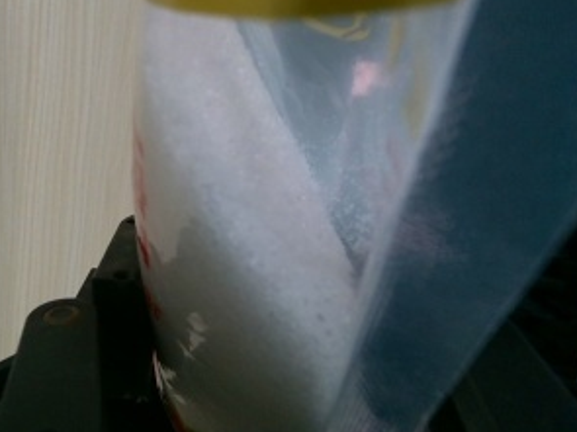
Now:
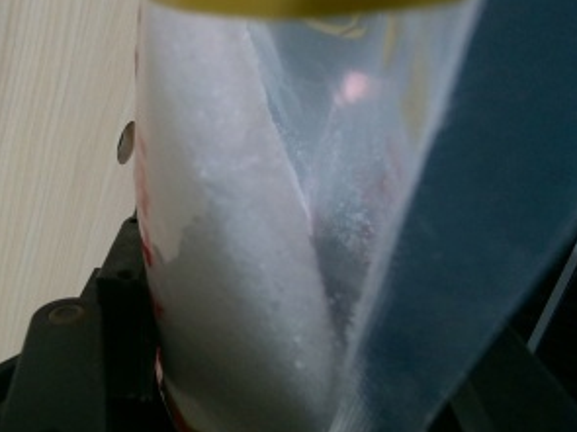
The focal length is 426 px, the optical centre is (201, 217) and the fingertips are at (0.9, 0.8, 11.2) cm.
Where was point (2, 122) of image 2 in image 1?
[34, 154]
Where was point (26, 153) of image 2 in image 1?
[59, 182]
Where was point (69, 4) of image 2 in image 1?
[82, 36]
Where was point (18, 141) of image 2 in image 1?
[51, 171]
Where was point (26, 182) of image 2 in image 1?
[62, 210]
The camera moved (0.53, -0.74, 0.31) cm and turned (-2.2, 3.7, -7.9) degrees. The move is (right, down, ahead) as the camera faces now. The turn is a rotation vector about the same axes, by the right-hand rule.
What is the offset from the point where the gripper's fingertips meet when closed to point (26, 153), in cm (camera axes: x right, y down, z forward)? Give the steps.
Same point in image 1: (59, 182)
Lens distortion: small
Corrected for the turn = (59, 182) rotated by (2.2, -3.7, 7.9) degrees = (35, 143)
Parallax in y = 143 − 153 = -10 px
Pixels from centre = 143 − 217 = -74 px
Depth = (focal length × move down − pixels from centre × move ahead) ÷ parallax = (426 × (-0.74) − (-74) × 0.31) ÷ (-10) = (-315.24 − (-22.94)) ÷ (-10) = -292.3 ÷ (-10) = 29.2 cm
Right of the camera = (x − centre x) × depth ÷ focal length = (26 − 201) × 29.2 ÷ 426 = -12.0 cm
Down from the camera = (y − centre y) × depth ÷ focal length = (153 − 217) × 29.2 ÷ 426 = -4.4 cm
From the fingertips = (right, down, depth) − fingertips = (-12.0, -4.4, 29.2) − (0.9, 0.8, 11.2) = (-12.9, -5.2, 18.0) cm
Between the fingers? no
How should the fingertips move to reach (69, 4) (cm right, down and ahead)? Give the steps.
Same point in image 1: (82, 36)
Lens distortion: small
Corrected for the turn = (82, 36) rotated by (2.2, -3.7, 7.9) degrees = (78, -4)
Parallax in x = 78 − 69 = 9 px, too small to triangulate
Estimated depth ≈ 29.4 cm
Right of the camera = (x − centre x) × depth ÷ focal length = (69 − 201) × 29.4 ÷ 426 = -9.1 cm
Down from the camera = (y − centre y) × depth ÷ focal length = (4 − 217) × 29.4 ÷ 426 = -14.7 cm
From the fingertips = (right, down, depth) − fingertips = (-9.1, -14.7, 29.4) − (0.9, 0.8, 11.2) = (-10.0, -15.5, 18.2) cm
Between the fingers? no
